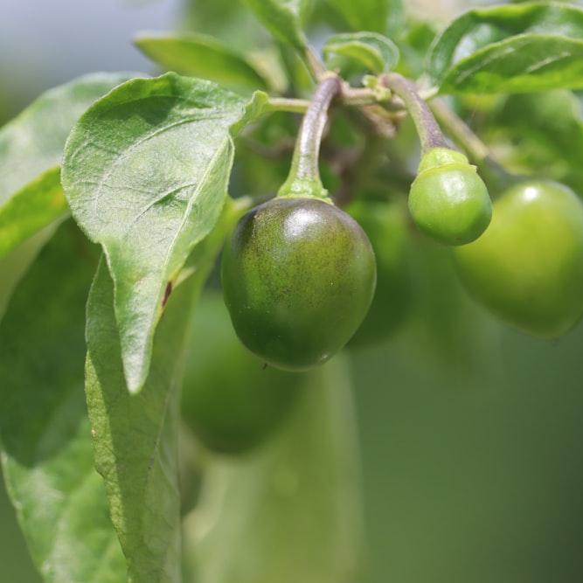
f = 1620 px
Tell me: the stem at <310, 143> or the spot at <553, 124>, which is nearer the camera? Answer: stem at <310, 143>
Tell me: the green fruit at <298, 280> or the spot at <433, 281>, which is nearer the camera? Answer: green fruit at <298, 280>
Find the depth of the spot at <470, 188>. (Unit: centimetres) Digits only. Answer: 18.1
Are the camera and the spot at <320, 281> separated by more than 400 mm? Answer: no
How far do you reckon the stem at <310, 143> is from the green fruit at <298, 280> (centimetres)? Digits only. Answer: 1.8
